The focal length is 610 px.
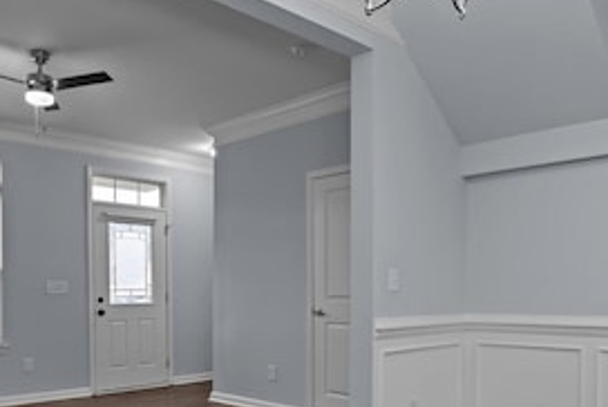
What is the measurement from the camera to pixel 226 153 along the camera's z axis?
6.49 meters

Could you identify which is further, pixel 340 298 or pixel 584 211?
pixel 340 298

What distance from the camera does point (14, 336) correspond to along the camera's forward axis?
6.06 meters

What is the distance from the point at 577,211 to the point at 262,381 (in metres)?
3.28

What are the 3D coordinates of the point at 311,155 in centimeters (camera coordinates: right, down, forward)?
(7, -39, 568)

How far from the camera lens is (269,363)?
5715 mm

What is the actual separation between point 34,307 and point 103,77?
3.06m

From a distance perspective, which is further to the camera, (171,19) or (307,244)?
(307,244)

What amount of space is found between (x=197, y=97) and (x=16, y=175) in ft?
7.37

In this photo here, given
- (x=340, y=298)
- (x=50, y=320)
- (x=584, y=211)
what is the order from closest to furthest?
(x=584, y=211), (x=340, y=298), (x=50, y=320)

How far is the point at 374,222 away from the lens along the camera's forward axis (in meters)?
3.69

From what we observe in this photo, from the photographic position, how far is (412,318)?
3.84m

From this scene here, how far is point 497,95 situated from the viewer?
13.0 ft

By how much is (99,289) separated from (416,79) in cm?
435

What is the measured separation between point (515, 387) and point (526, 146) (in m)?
1.59

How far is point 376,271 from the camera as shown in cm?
365

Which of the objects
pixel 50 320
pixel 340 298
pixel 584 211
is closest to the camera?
pixel 584 211

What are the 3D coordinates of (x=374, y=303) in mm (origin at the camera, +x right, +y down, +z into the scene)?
(419, 611, 3611)

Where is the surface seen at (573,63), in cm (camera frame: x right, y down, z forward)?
(150, -74, 360)

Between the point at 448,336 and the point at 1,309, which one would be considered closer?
the point at 448,336

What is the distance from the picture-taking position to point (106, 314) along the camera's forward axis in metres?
6.75

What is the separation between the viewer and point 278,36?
429cm

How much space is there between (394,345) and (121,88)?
10.3 ft
